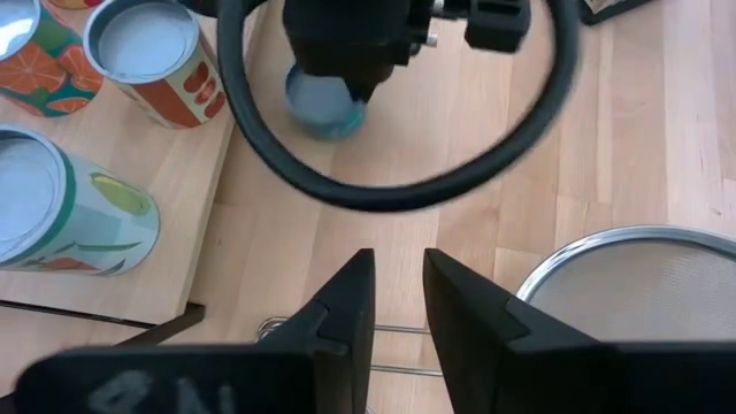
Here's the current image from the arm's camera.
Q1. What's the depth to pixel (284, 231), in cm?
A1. 28.7 cm

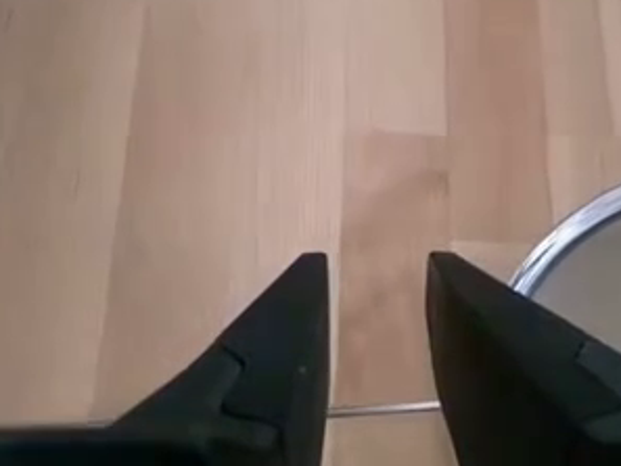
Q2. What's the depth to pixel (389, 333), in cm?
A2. 27.9 cm

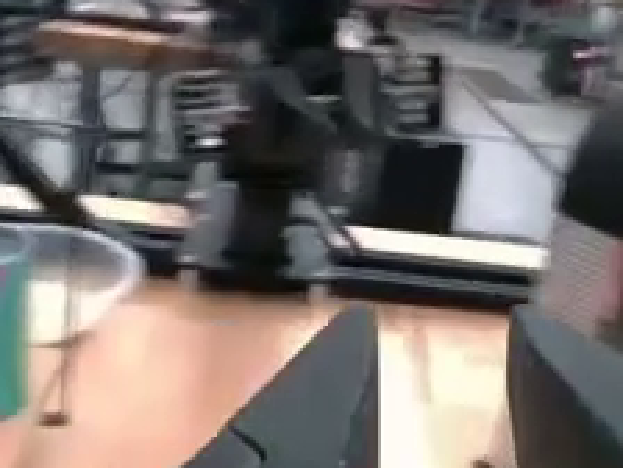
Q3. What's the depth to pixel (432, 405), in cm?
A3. 61.2 cm

